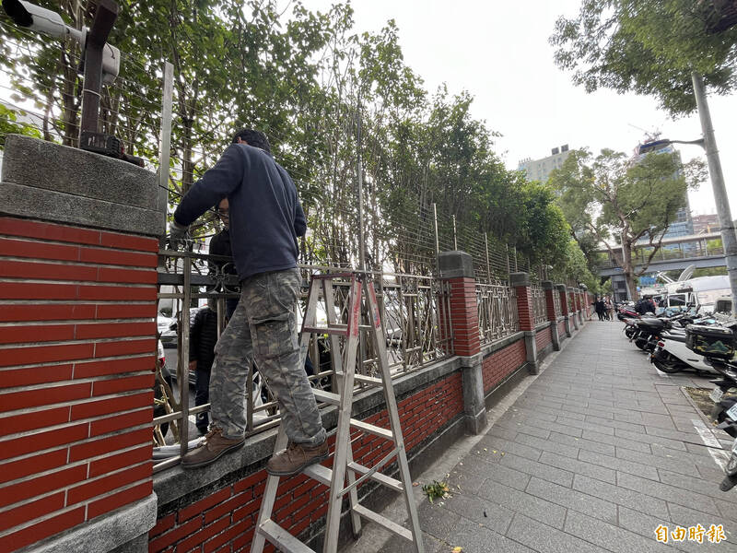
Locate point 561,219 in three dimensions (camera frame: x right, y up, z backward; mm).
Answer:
(7629, 2240, -11844)

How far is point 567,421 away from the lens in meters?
4.65

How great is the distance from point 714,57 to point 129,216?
8.17 m

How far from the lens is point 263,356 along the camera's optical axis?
65.9 inches

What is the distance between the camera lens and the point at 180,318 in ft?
5.75

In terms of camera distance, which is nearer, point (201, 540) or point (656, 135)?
point (201, 540)

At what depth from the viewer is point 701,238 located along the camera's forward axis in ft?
202

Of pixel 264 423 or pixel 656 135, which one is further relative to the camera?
pixel 656 135

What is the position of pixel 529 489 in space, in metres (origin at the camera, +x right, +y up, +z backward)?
(1.61, -2.13, -3.00)

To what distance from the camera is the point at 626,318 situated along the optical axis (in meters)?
12.1

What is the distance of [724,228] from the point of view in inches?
225

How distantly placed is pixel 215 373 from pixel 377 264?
7.29 ft

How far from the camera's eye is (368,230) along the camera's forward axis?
147 inches

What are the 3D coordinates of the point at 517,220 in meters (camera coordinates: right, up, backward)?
(4.34, 1.62, -8.73)

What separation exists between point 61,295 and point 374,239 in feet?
9.41

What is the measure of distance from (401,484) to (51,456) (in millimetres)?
1870

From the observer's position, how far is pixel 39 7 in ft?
4.04

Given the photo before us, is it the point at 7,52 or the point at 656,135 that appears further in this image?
the point at 656,135

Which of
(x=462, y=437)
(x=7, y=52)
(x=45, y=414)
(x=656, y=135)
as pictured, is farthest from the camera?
(x=656, y=135)

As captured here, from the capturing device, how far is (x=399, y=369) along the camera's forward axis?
3.57 meters

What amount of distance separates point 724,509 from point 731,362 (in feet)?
9.97

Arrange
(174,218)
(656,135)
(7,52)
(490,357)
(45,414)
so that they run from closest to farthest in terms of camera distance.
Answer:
1. (45,414)
2. (174,218)
3. (7,52)
4. (490,357)
5. (656,135)

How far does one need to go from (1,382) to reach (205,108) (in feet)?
7.43
